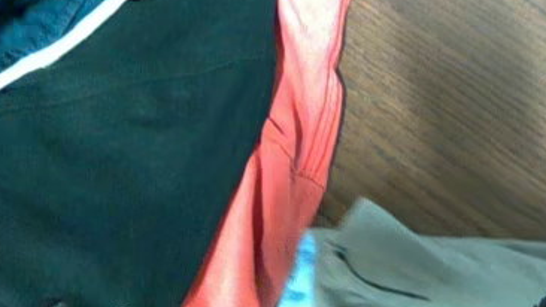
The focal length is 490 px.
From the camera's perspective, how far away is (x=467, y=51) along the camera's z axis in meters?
0.265

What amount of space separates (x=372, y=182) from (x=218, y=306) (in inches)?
3.78

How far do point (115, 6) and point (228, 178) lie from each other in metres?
0.104

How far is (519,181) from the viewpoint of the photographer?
24.4 cm

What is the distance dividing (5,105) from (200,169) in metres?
0.098

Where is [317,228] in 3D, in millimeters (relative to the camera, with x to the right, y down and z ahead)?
(22, 37, 238)

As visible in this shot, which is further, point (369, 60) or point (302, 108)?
point (369, 60)

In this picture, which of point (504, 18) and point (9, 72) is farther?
point (504, 18)

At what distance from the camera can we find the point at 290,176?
0.755 feet

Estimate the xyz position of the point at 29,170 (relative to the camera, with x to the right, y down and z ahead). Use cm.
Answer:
(-11.2, 0.8, 23.0)

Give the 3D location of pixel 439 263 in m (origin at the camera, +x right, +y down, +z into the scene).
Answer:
(0.081, 0.054, 0.232)

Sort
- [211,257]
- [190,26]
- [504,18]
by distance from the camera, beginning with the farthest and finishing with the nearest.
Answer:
1. [504,18]
2. [190,26]
3. [211,257]

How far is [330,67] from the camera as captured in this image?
24.6 centimetres

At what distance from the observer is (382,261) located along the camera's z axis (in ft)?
0.760

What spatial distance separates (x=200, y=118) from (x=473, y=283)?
155 millimetres

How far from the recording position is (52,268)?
21.5cm

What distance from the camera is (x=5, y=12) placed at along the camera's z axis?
22.4 cm

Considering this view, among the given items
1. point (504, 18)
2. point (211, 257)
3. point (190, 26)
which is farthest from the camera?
point (504, 18)

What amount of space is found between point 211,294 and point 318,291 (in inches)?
1.92

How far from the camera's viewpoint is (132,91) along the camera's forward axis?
24.1cm

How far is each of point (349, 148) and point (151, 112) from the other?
0.330 ft

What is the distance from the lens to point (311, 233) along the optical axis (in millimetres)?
233
